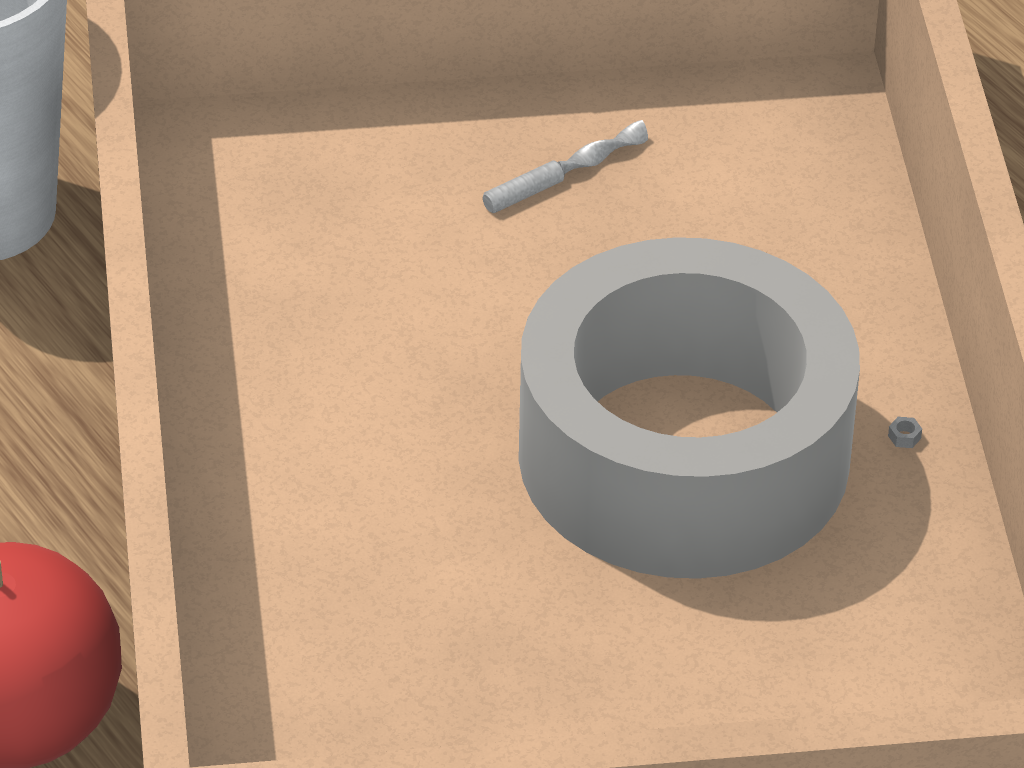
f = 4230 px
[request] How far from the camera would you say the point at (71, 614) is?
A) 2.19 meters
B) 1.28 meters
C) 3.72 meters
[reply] B
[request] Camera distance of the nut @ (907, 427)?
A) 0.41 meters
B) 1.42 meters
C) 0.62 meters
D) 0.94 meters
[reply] B
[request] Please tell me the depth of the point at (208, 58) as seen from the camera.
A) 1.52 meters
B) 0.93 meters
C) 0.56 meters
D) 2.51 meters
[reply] A
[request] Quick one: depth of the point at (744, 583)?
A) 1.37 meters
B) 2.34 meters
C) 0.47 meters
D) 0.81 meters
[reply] A
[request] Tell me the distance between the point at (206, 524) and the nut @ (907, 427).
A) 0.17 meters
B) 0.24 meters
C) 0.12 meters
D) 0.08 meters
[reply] B
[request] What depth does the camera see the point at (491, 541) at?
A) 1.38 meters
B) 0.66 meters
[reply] A
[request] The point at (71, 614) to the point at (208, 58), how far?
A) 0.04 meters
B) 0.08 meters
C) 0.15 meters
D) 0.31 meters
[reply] D
